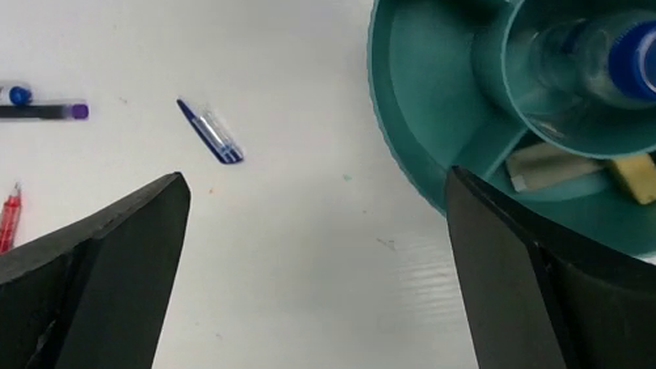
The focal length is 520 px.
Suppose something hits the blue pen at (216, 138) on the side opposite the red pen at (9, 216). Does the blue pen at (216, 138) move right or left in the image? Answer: Left
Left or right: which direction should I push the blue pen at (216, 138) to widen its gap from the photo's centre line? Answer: Left
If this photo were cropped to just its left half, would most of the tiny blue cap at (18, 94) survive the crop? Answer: Yes
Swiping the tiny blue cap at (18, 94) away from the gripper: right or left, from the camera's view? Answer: Left
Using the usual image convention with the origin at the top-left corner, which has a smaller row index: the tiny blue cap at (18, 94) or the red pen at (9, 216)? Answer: The tiny blue cap
